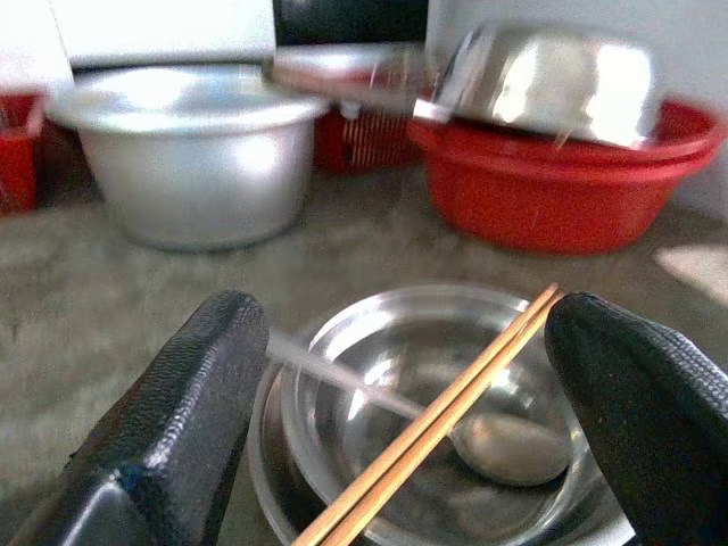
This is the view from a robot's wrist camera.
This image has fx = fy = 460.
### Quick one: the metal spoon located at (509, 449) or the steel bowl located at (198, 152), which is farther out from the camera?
It would be the steel bowl.

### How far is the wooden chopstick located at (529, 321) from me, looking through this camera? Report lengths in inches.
Somewhere near 9.4 inches.

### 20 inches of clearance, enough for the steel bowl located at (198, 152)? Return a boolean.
True

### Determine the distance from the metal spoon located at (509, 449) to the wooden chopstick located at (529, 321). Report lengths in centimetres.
6.5 centimetres or so.

